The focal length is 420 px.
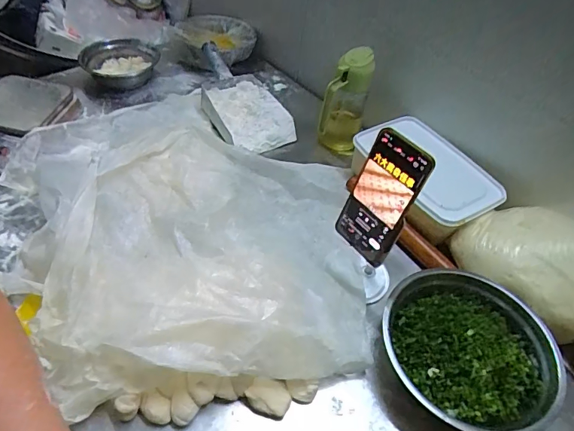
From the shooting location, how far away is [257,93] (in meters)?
0.863

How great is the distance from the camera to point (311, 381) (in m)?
0.498

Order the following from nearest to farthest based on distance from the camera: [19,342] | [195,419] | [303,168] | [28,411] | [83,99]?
1. [28,411]
2. [19,342]
3. [195,419]
4. [303,168]
5. [83,99]

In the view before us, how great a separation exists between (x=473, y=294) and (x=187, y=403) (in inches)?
15.30

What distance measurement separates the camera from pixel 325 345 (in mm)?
498

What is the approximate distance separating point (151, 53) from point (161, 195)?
47.4 centimetres

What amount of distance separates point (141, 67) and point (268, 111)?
324mm

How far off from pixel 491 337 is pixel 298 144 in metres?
0.467

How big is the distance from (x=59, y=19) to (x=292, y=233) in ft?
2.444

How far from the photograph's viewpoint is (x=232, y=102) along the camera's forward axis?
2.835ft

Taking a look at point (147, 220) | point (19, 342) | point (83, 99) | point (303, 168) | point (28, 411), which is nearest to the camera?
point (28, 411)

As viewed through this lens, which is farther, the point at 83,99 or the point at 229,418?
the point at 83,99

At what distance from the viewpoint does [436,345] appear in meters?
0.528

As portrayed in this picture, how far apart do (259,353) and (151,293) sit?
0.155 meters

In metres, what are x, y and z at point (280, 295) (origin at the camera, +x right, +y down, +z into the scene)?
(-0.009, 0.099, 0.519)

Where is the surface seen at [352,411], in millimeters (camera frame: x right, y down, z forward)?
(78, 235, 509)

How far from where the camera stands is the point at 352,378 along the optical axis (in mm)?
534

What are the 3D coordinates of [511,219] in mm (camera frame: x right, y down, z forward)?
(318, 6, 618)

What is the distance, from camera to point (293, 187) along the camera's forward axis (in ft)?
2.373

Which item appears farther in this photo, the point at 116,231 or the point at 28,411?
the point at 116,231

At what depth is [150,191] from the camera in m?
0.617

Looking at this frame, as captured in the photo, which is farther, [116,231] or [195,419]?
[116,231]

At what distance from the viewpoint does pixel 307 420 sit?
0.498m
